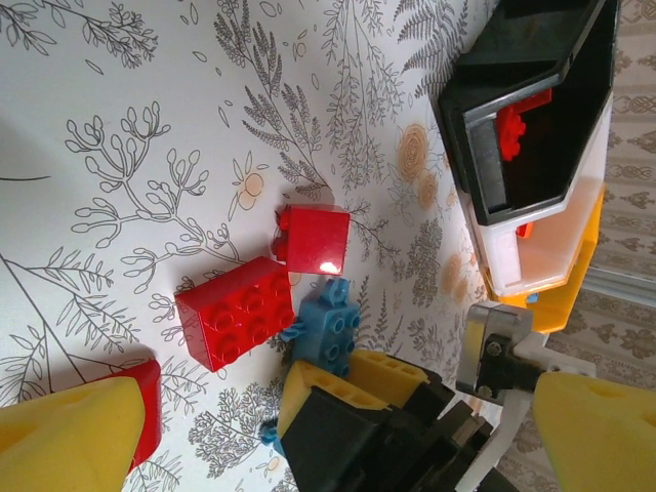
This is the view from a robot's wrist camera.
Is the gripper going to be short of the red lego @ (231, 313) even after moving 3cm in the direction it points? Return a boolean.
True
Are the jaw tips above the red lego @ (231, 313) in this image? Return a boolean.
False
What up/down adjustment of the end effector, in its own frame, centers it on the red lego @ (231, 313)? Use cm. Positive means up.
-2.5
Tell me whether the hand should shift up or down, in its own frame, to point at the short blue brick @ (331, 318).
down
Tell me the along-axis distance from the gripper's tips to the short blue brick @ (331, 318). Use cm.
11.4
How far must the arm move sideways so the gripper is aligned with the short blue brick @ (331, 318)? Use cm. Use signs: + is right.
-0.2
